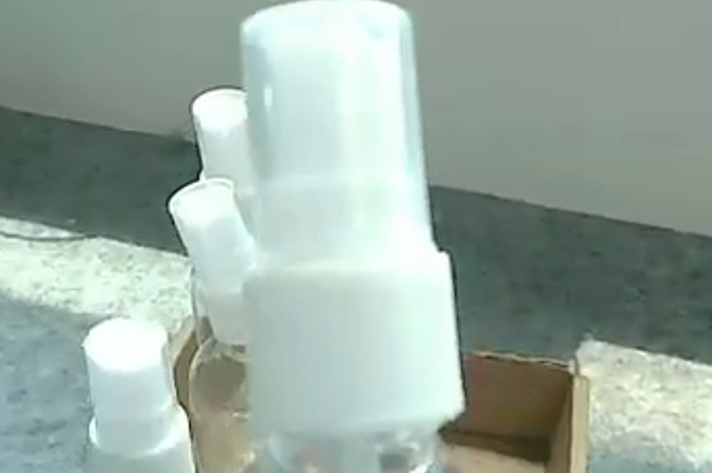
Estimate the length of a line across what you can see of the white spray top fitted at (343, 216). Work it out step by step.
Physical size: about 1.9 cm
Edge pixels: (254, 221), (428, 212)
Size in pixels = sqrt((428 - 254)^2 + (221 - 212)^2) = 174 px
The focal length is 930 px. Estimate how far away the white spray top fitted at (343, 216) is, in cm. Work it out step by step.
Distance = focal length * physical size / size in pixels = 930 * 1.9 / 174 = 10.2 cm
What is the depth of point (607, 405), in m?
0.386
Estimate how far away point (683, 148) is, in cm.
45.1
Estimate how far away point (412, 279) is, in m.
0.097
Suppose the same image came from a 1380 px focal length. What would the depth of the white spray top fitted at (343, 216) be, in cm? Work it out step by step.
Distance = focal length * physical size / size in pixels = 1380 * 1.9 / 174 = 15.1 cm
